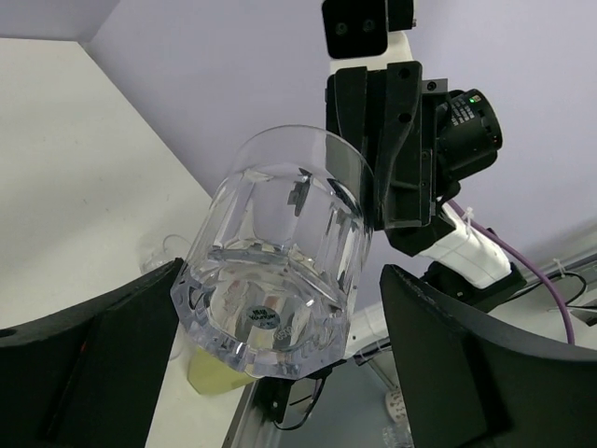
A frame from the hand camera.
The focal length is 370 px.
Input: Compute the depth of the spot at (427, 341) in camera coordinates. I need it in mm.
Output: 98 millimetres, roughly.
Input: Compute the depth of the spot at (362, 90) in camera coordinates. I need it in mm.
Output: 222 millimetres, roughly.
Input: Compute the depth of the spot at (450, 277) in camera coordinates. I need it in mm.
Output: 539 millimetres, roughly.
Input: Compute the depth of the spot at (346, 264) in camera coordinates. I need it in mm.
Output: 141 millimetres, roughly.
